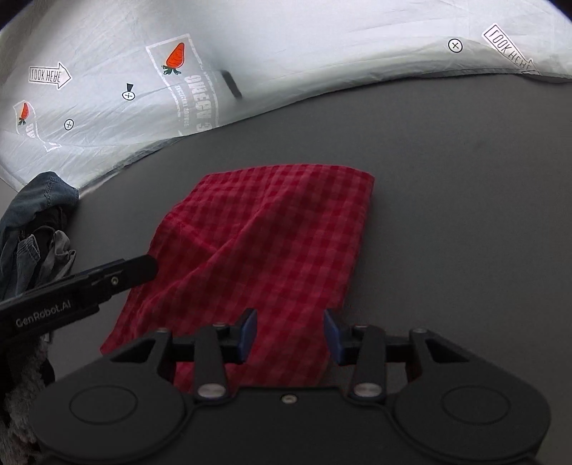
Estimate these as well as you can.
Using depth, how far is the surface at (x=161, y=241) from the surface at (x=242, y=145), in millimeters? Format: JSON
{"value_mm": 204}

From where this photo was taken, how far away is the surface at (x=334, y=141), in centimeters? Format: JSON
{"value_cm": 30.7}

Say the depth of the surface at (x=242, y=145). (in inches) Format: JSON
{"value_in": 14.8}

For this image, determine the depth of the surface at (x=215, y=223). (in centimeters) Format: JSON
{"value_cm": 26.0}

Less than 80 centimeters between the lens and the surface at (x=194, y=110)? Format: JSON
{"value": true}

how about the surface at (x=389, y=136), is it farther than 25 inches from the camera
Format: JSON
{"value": false}

